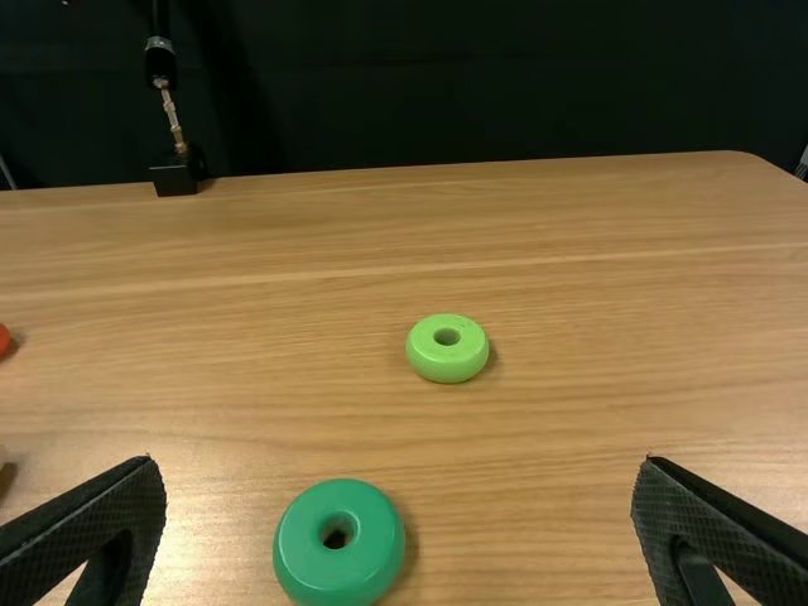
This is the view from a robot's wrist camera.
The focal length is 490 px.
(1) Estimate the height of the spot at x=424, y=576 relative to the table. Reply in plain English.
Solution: It's 0.0 cm up.
